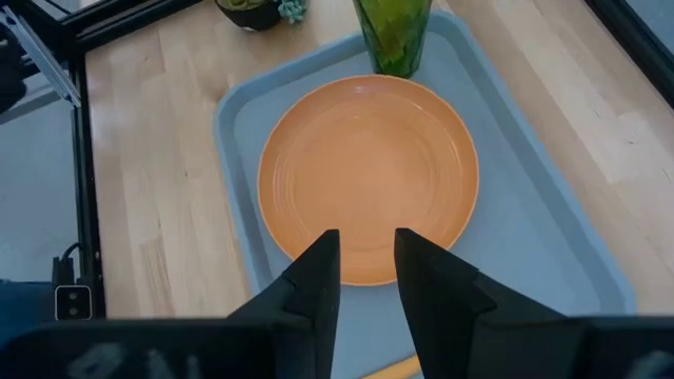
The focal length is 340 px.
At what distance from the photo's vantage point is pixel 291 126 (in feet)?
1.406

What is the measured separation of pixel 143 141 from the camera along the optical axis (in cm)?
50.5

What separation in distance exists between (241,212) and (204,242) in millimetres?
71

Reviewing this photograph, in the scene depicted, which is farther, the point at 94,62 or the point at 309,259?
the point at 94,62

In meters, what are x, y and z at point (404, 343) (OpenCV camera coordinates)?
(0.074, 0.160, 0.353)

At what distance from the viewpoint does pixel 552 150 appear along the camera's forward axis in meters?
0.384

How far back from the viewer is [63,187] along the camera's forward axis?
505 millimetres

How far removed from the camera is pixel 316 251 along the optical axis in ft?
0.281

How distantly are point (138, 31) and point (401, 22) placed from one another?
47.6 cm

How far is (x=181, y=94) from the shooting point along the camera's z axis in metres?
0.516

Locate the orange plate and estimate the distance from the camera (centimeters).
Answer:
(367,173), 40.9 centimeters

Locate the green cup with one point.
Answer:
(392, 31)

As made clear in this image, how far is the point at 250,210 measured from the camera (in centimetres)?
42.5

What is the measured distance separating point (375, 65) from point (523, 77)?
0.599ft

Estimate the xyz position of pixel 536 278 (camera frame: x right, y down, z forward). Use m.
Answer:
(0.208, 0.091, 0.348)

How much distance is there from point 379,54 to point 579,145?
0.816ft

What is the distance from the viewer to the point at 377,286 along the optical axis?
0.375 meters

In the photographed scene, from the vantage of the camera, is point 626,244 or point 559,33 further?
point 559,33
